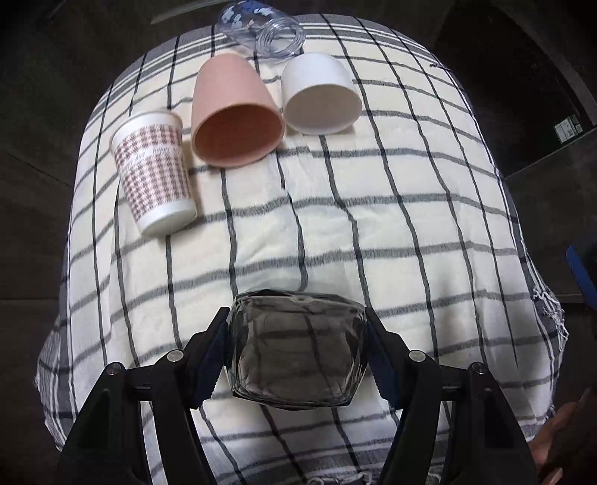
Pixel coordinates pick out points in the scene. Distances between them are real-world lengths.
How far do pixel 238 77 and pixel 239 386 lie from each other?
201mm

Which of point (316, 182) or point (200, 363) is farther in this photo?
point (316, 182)

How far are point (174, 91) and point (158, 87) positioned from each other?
3.8 centimetres

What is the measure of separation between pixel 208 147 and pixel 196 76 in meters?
0.15

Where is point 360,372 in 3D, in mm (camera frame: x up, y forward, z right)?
(-53, 89, 29)

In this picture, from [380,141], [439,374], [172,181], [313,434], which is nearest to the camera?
[439,374]

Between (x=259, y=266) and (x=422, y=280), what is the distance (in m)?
0.14

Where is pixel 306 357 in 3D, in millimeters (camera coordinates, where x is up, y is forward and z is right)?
(-41, 85, 4)

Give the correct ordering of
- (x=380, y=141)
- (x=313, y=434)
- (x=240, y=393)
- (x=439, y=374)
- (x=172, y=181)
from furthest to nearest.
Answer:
(x=380, y=141) > (x=313, y=434) > (x=172, y=181) > (x=240, y=393) > (x=439, y=374)

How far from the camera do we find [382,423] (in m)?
0.17

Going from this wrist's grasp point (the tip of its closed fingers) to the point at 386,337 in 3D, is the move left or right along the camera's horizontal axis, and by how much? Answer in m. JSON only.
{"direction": "right", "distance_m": 0.038}

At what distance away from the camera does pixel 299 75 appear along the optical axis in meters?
0.14

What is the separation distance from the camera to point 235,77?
134mm

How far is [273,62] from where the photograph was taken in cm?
20.9

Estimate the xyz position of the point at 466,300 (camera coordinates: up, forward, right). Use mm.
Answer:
(-47, 179, 171)

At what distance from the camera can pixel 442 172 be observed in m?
0.20

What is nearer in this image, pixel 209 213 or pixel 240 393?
pixel 240 393

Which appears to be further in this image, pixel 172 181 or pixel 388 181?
pixel 388 181

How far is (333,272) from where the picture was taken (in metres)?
0.18

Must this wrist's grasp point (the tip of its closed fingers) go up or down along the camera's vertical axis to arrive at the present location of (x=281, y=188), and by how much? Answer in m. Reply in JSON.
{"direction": "up", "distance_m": 0.088}

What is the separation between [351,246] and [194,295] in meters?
0.14

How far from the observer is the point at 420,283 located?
18.3 centimetres

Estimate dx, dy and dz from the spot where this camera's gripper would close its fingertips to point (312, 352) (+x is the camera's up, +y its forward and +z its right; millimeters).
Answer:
(-5, -45, 7)

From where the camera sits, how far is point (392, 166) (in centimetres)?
19.6

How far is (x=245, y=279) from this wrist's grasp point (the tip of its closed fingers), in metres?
0.06

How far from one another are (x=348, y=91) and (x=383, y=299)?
171 mm

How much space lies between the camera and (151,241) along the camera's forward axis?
0.18 m
